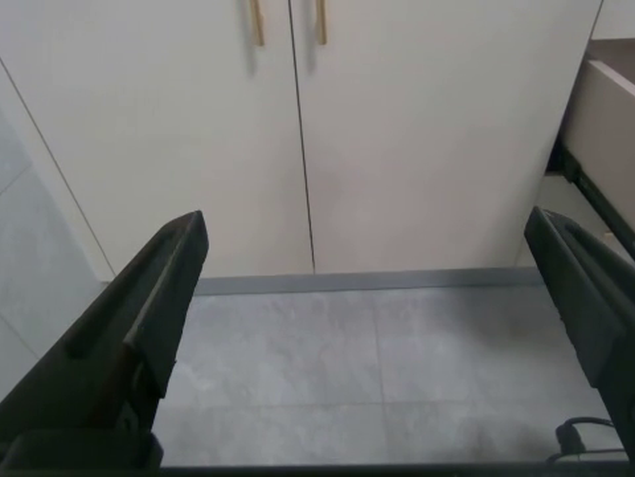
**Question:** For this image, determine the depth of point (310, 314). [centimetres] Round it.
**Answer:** 94 centimetres

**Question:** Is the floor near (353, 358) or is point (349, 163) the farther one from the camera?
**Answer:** the floor near (353, 358)

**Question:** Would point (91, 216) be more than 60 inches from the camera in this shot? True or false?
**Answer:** false

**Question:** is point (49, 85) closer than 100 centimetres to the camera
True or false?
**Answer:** true

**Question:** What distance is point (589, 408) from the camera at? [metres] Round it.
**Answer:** 0.74 metres

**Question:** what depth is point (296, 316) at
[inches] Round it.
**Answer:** 37 inches

